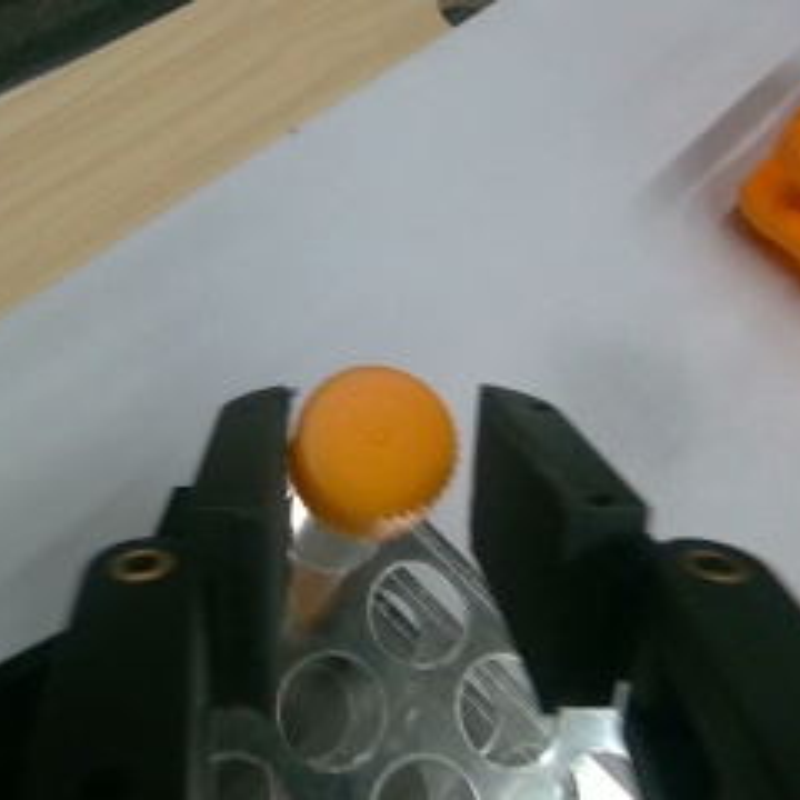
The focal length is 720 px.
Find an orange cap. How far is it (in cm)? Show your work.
Position in the image: (371, 441)
Edges: (334, 527), (409, 378)
Apparent span = √((409 − 334)² + (527 − 378)²) = 167 px
Real span ≈ 1.7 cm
Depth = focal length × real span / apparent span = 720 × 1.7 / 167 = 7.3 cm
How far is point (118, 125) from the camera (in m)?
0.29
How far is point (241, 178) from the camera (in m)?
0.26
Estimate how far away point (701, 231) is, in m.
0.28
